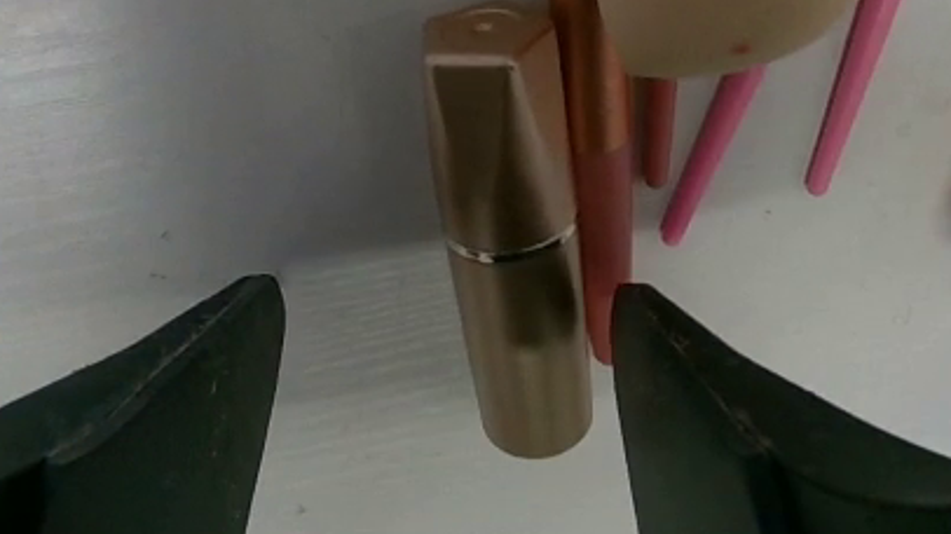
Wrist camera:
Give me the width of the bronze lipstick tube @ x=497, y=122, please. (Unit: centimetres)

1.9

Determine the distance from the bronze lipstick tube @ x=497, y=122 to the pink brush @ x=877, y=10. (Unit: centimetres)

6.5

